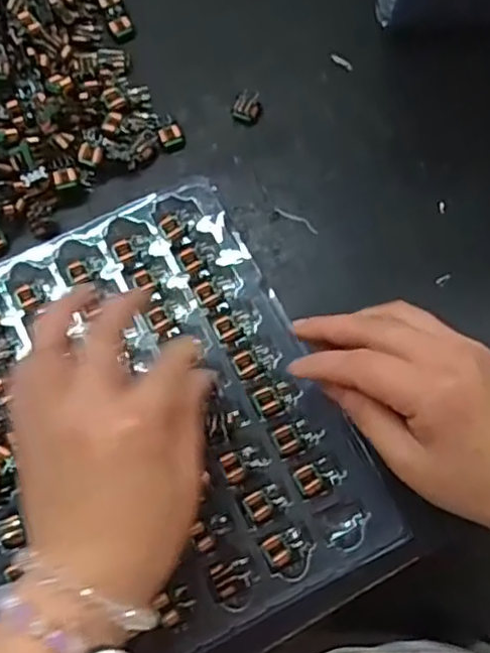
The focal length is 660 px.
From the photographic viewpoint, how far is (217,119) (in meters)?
0.431

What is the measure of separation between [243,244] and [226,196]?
0.037 meters

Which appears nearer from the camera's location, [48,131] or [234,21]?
[48,131]

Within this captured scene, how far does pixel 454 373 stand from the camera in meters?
0.278

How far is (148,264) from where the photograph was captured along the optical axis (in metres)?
0.384

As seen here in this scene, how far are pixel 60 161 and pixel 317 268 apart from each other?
0.551 ft

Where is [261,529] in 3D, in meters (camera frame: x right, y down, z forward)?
(0.009, 0.104, 0.331)

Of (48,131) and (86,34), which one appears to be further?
(86,34)

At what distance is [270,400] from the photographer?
358 mm

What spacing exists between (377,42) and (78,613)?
1.278 ft

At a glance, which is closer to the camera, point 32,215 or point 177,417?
point 177,417

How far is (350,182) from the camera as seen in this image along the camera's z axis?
0.414 meters

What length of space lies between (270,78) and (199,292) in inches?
6.43

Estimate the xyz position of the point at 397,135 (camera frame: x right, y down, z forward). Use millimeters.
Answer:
(97, -121, 425)

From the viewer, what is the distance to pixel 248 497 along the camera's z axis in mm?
338

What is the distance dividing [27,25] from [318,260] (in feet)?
0.777

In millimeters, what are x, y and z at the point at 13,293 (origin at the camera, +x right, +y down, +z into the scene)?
(-133, -19, 379)

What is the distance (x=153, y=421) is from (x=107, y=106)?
0.238m

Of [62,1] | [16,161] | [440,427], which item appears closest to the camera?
[440,427]

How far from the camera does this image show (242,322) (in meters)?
0.373

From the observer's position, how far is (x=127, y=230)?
38.8 centimetres

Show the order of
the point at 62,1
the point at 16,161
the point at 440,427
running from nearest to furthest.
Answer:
the point at 440,427, the point at 16,161, the point at 62,1

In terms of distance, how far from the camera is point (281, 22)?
45.9cm
